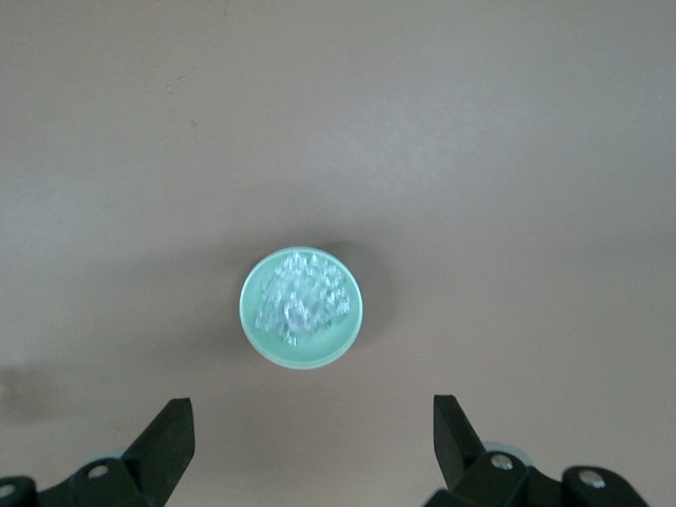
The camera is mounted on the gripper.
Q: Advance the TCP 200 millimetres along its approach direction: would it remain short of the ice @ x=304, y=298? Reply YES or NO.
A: YES
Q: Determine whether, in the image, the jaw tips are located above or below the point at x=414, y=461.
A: In the image, the jaw tips are above the point at x=414, y=461.
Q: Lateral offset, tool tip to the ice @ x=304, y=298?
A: The arm's lateral step to align the jaws with the ice @ x=304, y=298 is 27 millimetres to the left.
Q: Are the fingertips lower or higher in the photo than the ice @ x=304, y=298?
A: In the photo, the fingertips appear lower than the ice @ x=304, y=298.
